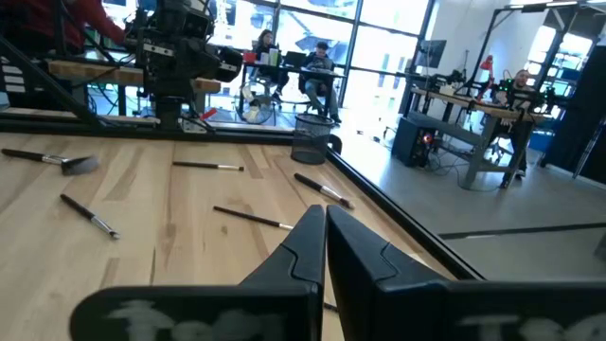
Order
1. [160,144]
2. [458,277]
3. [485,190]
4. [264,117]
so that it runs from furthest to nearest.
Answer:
[264,117] > [485,190] > [160,144] > [458,277]

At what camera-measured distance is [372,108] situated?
16.467ft

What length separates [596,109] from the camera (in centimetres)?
380.2

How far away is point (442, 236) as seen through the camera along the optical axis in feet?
7.01

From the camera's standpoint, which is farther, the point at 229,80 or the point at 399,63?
the point at 399,63

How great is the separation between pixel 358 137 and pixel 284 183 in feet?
12.57

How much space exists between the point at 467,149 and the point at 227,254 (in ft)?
12.26

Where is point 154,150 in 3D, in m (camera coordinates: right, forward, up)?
(-0.298, 0.627, 0.035)

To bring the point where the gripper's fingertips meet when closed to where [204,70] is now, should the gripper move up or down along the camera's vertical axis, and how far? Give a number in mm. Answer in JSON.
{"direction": "up", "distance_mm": 185}

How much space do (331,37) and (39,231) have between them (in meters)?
4.77

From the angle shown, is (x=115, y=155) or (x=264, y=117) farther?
(x=264, y=117)

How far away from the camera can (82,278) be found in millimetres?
297

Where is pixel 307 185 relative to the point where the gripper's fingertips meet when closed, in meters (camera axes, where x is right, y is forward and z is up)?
(0.001, 0.477, -0.016)

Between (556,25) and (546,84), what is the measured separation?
0.75 metres

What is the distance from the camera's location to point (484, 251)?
2036 mm

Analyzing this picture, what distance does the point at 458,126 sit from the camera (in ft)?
10.83

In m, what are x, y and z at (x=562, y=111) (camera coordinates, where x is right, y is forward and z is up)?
(3.539, 4.120, 0.752)

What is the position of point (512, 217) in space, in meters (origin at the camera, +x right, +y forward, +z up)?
(1.811, 2.613, -0.430)

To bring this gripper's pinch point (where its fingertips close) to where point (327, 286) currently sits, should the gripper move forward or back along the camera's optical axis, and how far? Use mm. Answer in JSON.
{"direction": "forward", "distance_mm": 234}

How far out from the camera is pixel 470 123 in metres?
3.31

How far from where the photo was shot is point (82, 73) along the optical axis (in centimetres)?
141.2

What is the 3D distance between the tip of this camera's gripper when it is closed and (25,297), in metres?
0.31

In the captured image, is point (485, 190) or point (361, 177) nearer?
point (361, 177)

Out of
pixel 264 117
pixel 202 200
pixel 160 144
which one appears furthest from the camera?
pixel 264 117

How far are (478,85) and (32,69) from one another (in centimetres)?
401.2

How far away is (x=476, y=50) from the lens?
3.96m

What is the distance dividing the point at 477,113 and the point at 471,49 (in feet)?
3.62
